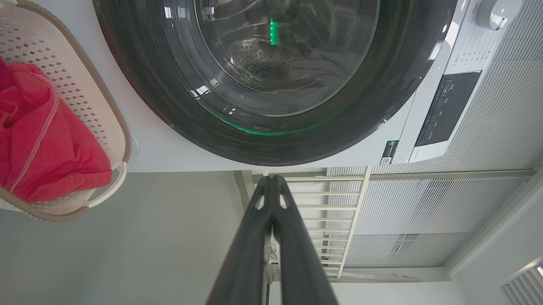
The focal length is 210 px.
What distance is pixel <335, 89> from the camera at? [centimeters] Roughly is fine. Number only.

40

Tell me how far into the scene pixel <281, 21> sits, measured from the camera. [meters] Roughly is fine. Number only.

0.37

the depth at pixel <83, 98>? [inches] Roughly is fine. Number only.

15

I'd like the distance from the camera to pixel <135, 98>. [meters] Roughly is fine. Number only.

0.41

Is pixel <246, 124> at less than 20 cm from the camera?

No

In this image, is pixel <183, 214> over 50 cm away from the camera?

Yes

